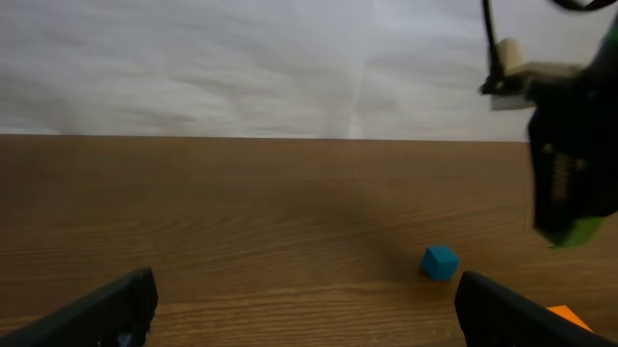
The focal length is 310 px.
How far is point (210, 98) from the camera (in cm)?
59.0
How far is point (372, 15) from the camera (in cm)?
56.8
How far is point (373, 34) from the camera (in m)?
0.585
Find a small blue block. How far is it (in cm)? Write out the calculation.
Location: (440, 260)
Edge pixels: (434, 278), (445, 245)
Size in the image = sqrt((445 - 434)^2 + (278 - 245)^2) = 35 px
Real size ≈ 4.0 cm
Distance = focal length * real size / size in the image = 310 * 4.0 / 35 = 35.4 cm
